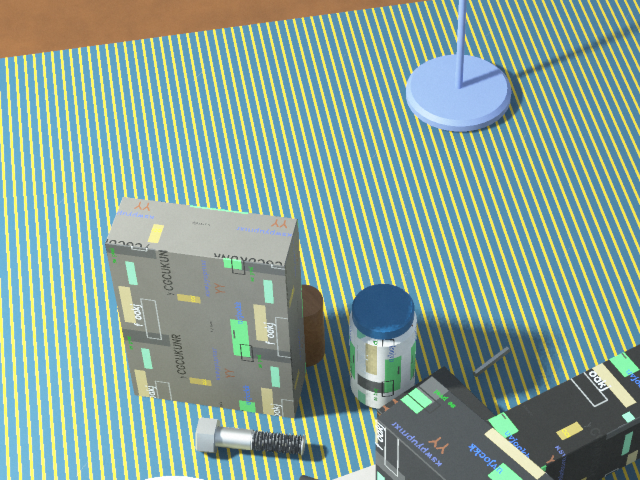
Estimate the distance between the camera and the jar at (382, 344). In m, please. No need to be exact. 1.4
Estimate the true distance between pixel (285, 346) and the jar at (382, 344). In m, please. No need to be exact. 0.1
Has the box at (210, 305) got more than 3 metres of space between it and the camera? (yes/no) No
